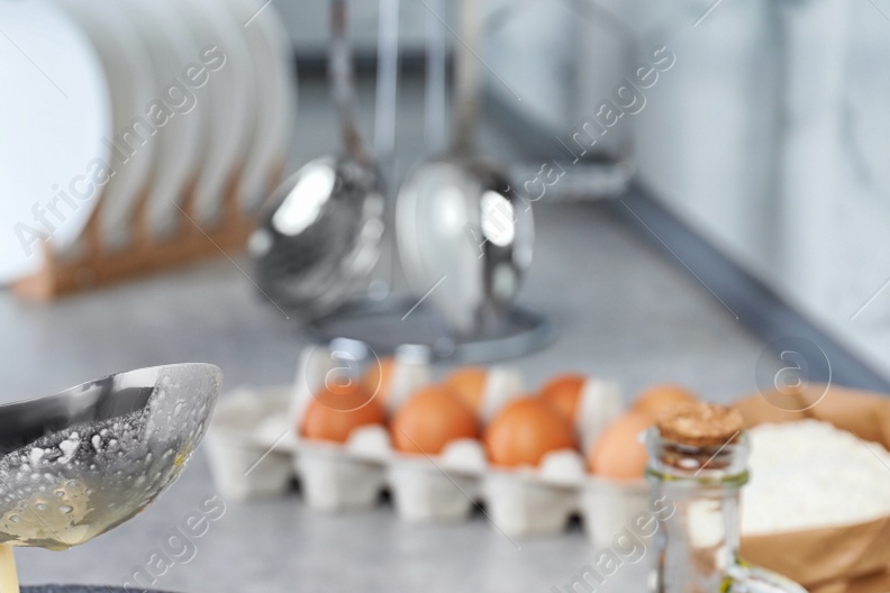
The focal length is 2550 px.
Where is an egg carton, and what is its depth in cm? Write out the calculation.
Location: (418, 480)
Edge pixels: (206, 437), (648, 491)
Apparent span = √((648 − 206)² + (491 − 437)²) = 445 px
Physical span ≈ 23.3 cm
Depth = focal length × physical span ÷ apparent span = 2550 × 23.3 ÷ 445 = 133.5 cm
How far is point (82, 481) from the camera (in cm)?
67.9
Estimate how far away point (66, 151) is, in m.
1.83
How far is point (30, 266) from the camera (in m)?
1.88
